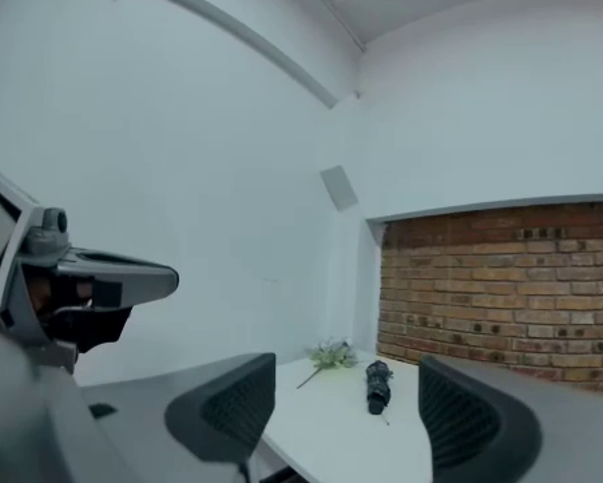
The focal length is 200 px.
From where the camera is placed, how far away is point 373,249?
3.475 ft

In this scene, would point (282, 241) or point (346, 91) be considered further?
point (346, 91)

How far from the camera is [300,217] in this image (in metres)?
0.953

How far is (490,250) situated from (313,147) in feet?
3.307

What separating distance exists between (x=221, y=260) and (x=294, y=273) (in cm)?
32.9

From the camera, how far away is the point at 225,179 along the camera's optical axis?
0.733 meters

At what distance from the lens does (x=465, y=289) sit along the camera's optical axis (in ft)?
2.273

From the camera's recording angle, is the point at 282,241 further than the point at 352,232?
No

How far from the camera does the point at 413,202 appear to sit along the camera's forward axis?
2.732ft

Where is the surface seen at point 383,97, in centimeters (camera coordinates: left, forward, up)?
(-48.3, 109.3, 95.1)

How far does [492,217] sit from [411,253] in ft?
1.440

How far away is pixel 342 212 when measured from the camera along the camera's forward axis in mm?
1086

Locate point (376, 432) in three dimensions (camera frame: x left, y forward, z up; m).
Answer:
(-0.140, 0.303, -0.409)

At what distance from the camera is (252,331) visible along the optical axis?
738 mm

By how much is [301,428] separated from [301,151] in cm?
106.9

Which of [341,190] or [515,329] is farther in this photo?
[341,190]

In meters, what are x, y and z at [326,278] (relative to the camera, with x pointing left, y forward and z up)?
(-0.129, 1.030, -0.195)

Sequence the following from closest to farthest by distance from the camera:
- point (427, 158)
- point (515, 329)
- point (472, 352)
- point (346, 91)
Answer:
point (515, 329), point (472, 352), point (427, 158), point (346, 91)

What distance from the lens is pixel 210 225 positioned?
0.688m

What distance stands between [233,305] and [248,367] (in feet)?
2.283

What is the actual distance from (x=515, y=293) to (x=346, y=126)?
3.764 feet

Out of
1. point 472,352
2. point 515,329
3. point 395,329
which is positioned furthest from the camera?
point 395,329

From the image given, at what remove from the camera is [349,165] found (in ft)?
3.215
